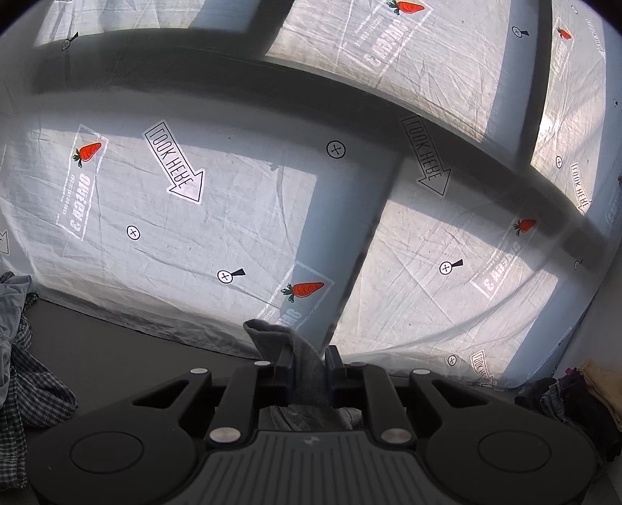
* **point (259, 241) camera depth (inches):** 18
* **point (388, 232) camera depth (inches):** 19
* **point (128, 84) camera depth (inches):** 13
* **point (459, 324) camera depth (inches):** 23
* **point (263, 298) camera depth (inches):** 21
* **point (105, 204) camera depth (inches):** 16
